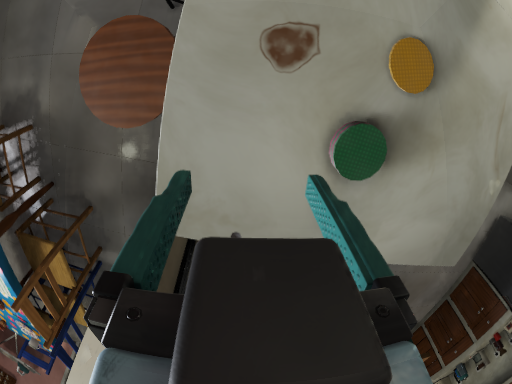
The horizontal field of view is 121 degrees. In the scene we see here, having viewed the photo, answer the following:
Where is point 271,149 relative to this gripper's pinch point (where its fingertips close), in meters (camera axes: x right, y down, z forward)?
(0.027, -0.055, 0.175)

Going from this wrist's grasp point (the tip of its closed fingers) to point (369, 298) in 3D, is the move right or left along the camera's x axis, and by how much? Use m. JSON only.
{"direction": "right", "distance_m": 0.038}

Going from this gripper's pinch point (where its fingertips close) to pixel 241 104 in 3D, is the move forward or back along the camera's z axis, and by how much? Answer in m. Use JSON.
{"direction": "forward", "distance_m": 0.143}

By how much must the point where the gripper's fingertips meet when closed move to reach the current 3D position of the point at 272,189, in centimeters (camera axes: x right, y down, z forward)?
(3.0, 0.2, 20.6)

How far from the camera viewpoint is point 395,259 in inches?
18.59

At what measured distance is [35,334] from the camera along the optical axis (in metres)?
1.08

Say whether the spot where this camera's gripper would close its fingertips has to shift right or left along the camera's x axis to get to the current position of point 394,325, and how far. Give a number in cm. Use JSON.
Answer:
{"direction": "right", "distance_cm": 4.2}

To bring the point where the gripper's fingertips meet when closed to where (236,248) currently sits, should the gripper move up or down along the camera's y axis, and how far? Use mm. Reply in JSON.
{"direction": "down", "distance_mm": 17}

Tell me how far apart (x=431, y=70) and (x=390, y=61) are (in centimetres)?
8.4

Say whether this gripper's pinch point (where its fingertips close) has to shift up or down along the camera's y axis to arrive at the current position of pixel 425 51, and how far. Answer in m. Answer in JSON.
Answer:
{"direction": "up", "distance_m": 0.211}

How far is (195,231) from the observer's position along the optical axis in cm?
40.6

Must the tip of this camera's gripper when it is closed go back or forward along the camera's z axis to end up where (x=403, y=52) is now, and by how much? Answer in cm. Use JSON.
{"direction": "forward", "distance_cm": 10.3}

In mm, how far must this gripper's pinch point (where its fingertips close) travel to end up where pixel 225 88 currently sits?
189

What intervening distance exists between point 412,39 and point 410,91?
83 mm

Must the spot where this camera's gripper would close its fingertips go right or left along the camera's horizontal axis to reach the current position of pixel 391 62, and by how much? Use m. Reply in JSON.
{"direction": "right", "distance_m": 0.201}

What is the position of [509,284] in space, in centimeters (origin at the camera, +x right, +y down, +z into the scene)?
(256.2, 93.5, 135.5)

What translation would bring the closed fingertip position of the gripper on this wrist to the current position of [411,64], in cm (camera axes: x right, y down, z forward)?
(23.9, -18.6, 11.1)

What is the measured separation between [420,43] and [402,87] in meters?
0.08

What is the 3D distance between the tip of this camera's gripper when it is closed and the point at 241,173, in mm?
193

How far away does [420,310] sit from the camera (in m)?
2.37
